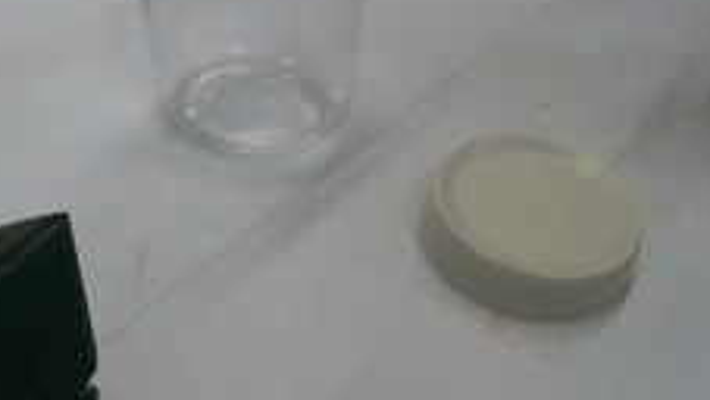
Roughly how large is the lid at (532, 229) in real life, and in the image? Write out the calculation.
True size ≈ 8.1 cm
Endpoints: (426, 194), (637, 264)
Size in pixels = sqrt((637 - 426)^2 + (264 - 194)^2) = 222 px
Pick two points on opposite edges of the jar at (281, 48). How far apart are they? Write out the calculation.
True size ≈ 8.0 cm
Endpoints: (151, 48), (358, 48)
Size in pixels = 358 - 151 = 207 px
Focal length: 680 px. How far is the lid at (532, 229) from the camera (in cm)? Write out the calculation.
Distance from the camera = focal length * true size / size in pixels = 680 * 8.1 / 222 = 24.8 cm
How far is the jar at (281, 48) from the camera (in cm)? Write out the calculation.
Distance from the camera = focal length * true size / size in pixels = 680 * 8.0 / 207 = 26.3 cm
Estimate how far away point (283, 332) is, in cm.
22.5
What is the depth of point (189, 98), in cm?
26.8
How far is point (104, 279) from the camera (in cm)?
23.0
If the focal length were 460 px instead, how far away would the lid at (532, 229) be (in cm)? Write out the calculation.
Distance from the camera = focal length * true size / size in pixels = 460 * 8.1 / 222 = 16.8 cm
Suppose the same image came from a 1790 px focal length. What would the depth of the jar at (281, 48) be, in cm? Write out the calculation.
Distance from the camera = focal length * true size / size in pixels = 1790 * 8.0 / 207 = 69.2 cm
